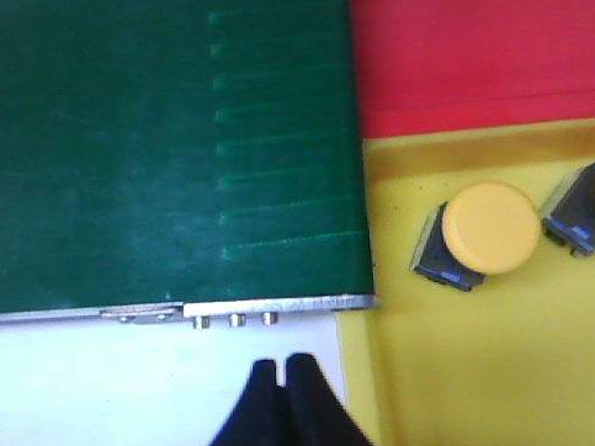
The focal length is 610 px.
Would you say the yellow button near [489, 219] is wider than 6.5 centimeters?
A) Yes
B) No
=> B
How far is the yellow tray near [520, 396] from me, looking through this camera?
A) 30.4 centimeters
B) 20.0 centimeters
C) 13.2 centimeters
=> A
